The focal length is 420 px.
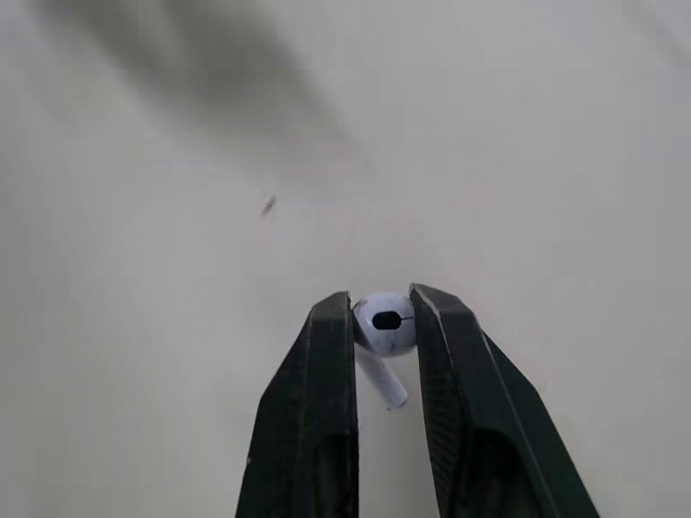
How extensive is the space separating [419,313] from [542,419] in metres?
0.034

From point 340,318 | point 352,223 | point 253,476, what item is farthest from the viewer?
point 352,223

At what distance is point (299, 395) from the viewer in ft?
0.217

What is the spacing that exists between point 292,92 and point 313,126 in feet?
0.065

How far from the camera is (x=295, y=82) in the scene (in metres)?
0.186

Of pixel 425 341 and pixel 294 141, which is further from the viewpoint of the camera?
pixel 294 141

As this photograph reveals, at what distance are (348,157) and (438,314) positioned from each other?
113 millimetres

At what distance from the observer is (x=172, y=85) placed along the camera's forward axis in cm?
18.0

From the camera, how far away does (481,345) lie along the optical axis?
0.071 metres

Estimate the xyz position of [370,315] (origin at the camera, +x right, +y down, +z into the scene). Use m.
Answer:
(0.005, 0.012, 0.093)

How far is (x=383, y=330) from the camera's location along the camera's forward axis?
0.093 metres

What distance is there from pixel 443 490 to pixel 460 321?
2.9 cm

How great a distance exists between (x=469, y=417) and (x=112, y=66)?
200mm

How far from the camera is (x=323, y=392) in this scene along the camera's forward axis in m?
0.065

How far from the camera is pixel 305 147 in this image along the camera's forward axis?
6.96 inches

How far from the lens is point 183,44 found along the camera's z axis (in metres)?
0.186

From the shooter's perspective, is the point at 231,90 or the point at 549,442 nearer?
the point at 549,442

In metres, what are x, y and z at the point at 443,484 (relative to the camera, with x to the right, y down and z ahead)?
(0.016, 0.037, 0.070)

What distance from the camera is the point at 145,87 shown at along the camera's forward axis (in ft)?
0.587

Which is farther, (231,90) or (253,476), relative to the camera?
(231,90)

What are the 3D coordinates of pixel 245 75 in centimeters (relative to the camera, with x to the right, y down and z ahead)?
(-4.5, -8.2, 18.5)

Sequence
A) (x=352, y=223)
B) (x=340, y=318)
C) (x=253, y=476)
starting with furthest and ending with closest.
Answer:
1. (x=352, y=223)
2. (x=340, y=318)
3. (x=253, y=476)
